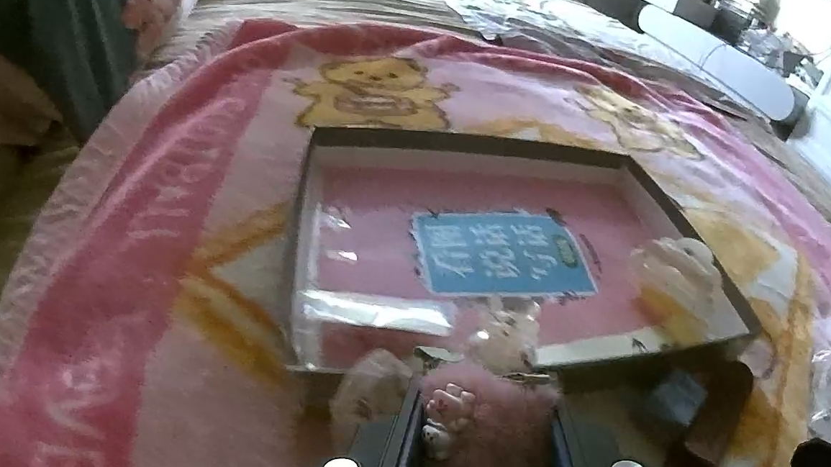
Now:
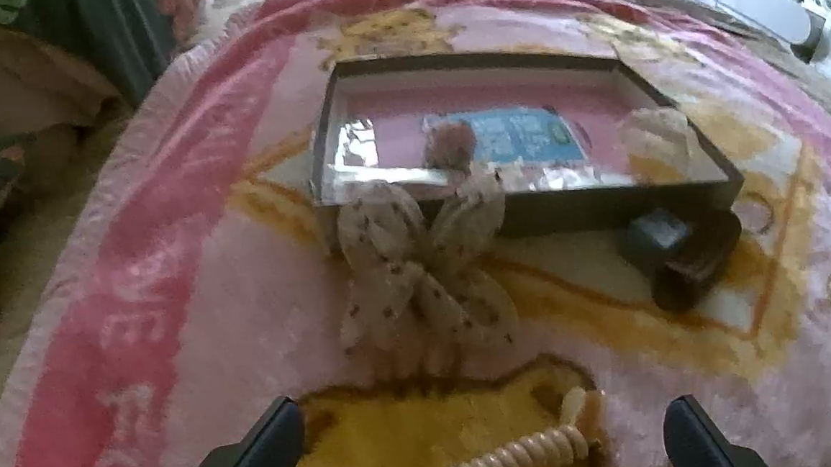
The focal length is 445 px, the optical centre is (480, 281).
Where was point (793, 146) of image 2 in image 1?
[791, 260]
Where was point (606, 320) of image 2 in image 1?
out of view
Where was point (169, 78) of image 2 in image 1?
[124, 107]
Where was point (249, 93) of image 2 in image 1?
[211, 143]
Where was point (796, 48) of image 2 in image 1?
[776, 124]
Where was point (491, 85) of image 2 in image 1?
[489, 175]
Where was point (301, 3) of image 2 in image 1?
[282, 33]
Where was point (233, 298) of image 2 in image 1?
[184, 455]
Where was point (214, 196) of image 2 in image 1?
[159, 291]
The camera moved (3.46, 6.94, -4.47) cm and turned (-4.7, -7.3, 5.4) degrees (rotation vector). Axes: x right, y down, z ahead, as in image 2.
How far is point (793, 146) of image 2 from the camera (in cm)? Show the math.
Match in image 1: (791, 260)
Lens distortion: too large to triangulate
Estimated depth ~ 42.7 cm
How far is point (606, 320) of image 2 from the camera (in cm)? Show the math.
Match in image 1: out of view, so can't triangulate
Estimated depth ~ 23.4 cm
